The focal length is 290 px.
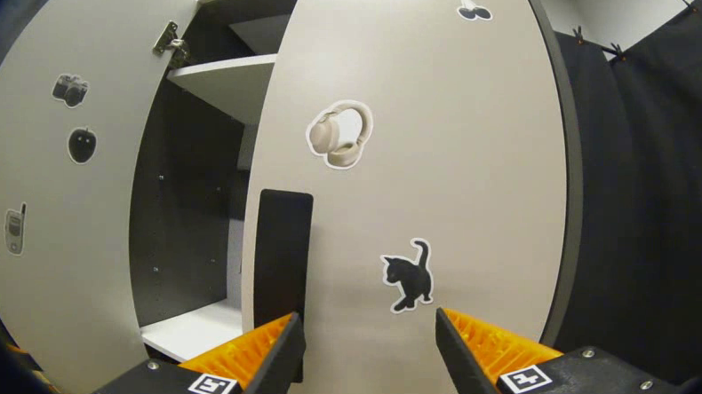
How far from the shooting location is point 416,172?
0.193 m

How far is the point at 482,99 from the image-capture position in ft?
0.634

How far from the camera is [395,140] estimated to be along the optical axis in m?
0.197

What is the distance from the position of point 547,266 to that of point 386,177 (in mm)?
151

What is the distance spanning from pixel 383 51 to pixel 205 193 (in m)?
0.425

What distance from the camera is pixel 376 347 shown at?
0.600 feet

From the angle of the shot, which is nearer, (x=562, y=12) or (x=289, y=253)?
(x=289, y=253)

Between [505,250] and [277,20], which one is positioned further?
[277,20]

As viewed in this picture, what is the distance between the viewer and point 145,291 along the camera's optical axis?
32.8 cm

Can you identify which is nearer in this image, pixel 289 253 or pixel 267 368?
pixel 267 368

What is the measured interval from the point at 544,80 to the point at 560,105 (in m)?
0.029

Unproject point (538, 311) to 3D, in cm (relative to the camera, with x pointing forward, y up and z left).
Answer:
(17.1, -10.8, -14.7)

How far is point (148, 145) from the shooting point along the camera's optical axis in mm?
324

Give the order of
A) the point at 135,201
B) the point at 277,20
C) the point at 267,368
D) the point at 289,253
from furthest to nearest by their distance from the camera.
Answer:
the point at 277,20 > the point at 135,201 > the point at 289,253 > the point at 267,368

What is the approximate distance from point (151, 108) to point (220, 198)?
0.856ft

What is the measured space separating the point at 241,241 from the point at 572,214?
0.569 m

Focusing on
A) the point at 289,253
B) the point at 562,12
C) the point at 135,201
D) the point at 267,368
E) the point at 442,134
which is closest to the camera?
the point at 267,368

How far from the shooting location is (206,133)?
0.455 m

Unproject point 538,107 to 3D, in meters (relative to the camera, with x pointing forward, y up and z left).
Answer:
(0.187, 0.083, -0.157)

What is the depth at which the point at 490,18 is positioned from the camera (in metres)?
0.201

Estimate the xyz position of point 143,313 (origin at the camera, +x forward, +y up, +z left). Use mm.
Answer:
(317, -214, 326)

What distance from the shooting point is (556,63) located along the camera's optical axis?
187 mm

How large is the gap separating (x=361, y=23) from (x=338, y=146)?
0.143 meters
